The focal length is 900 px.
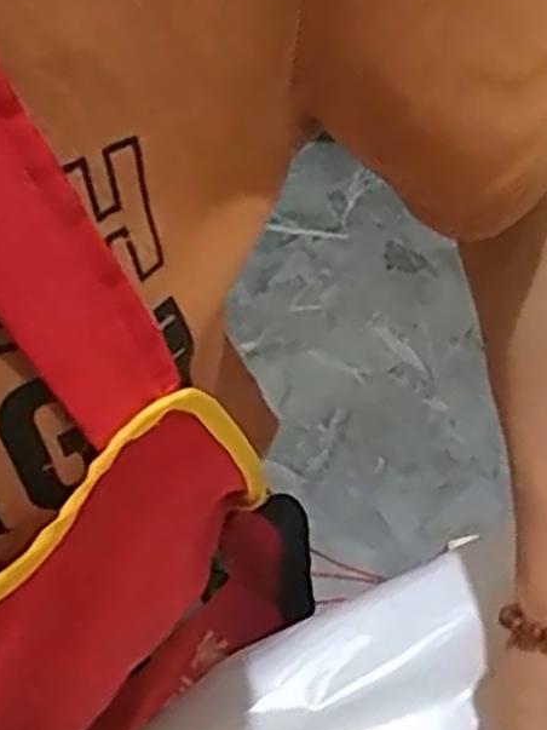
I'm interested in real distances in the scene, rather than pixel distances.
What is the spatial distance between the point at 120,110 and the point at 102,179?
14mm

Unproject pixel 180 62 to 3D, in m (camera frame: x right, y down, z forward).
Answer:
(-0.019, -0.062, 0.186)

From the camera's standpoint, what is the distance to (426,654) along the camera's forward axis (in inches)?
16.78

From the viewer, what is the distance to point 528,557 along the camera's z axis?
35.5 cm

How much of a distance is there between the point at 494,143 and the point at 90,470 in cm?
15.4

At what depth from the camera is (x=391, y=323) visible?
1620mm

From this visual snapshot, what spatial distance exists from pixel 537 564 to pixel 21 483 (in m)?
0.23

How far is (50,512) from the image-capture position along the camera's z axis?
20.2 cm

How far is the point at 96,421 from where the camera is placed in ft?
0.64

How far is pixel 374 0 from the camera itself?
21.9cm

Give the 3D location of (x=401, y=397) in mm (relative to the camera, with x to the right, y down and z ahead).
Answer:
(222, 55, 1534)

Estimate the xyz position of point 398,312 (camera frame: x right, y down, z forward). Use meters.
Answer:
(0.232, -0.096, 1.627)

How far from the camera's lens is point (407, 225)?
1766 mm

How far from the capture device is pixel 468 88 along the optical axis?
0.26m

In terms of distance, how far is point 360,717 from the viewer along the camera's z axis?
1.363ft
